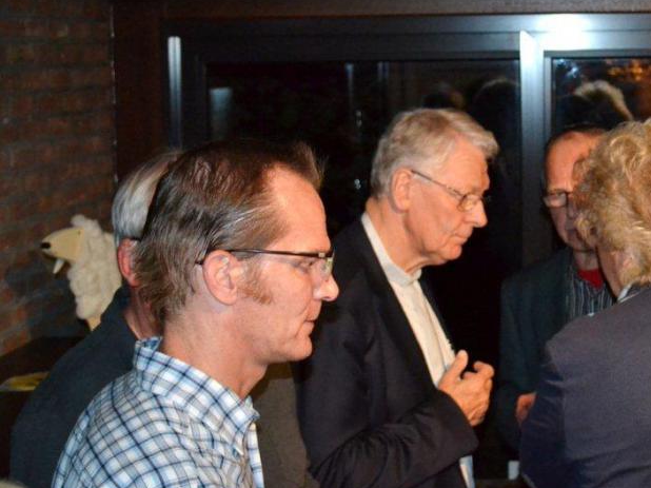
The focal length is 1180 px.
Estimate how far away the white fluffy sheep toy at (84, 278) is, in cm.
332.0
